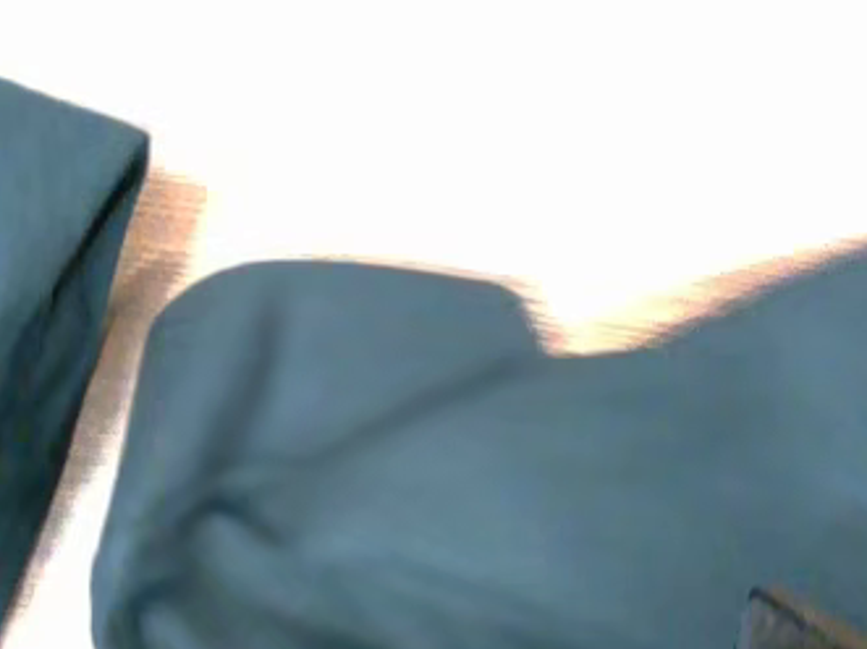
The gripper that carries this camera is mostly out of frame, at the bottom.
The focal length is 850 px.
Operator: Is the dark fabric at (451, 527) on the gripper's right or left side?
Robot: Right
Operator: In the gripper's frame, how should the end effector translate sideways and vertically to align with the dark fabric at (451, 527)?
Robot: 1.2 in to the right, then 2.8 in down
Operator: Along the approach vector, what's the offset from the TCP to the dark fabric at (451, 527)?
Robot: 4.2 in
